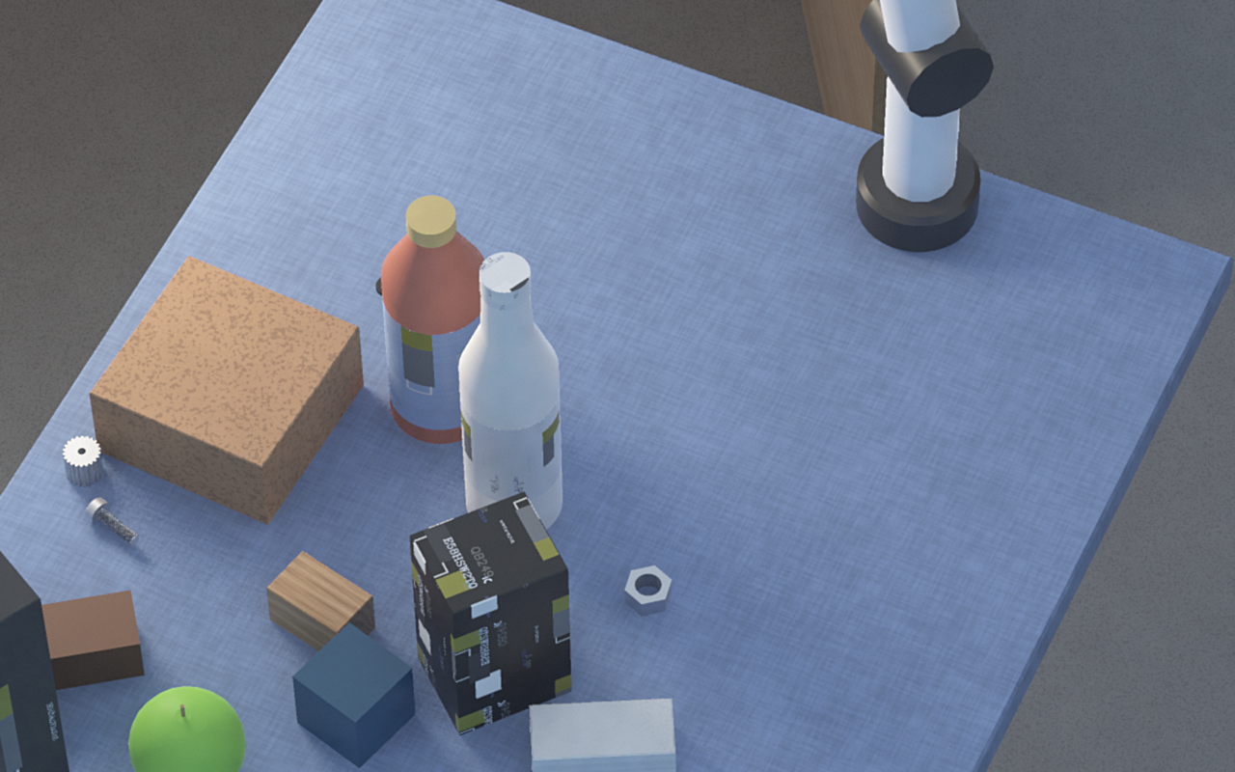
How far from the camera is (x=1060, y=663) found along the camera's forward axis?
4274mm

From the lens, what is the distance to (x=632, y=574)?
10.822 feet

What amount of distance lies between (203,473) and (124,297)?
1187 mm

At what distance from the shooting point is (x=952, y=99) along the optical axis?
3.352 meters

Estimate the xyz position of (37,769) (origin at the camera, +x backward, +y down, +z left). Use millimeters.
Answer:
(-3207, 228, 345)

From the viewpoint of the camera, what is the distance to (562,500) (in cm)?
334.4

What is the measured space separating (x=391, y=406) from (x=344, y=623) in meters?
0.186

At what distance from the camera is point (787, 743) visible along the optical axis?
3241mm

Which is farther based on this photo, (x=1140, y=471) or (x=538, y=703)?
(x=1140, y=471)

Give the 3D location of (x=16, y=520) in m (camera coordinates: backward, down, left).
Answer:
(-3.343, 0.083, 0.372)

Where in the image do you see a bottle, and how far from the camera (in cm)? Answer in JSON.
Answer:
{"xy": [510, 397], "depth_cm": 321.6}

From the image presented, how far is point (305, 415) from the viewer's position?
332.5cm

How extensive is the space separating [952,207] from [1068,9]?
4.166 feet

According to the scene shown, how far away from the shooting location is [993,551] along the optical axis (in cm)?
332.3

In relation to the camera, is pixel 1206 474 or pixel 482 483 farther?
pixel 1206 474

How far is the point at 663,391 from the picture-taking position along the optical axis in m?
3.398

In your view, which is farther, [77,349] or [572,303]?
[77,349]

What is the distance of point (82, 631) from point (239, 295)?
250 millimetres
